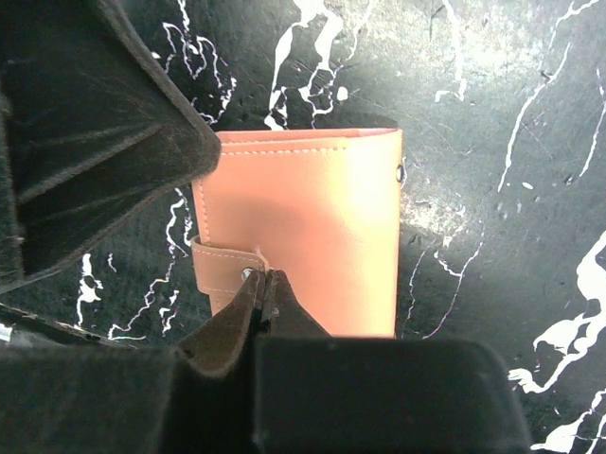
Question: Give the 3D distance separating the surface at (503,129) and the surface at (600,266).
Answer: about 7.3 centimeters

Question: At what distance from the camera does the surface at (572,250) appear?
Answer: about 16.9 centimeters

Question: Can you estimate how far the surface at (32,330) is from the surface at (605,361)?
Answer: about 27.7 centimeters

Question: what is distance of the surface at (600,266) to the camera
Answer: about 17.1 centimeters

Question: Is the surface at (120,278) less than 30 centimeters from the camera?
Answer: yes

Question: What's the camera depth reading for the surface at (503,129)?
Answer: about 15.4 centimeters

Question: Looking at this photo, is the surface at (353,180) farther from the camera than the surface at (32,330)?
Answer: no

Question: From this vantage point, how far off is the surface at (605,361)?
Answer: about 18.7 centimeters

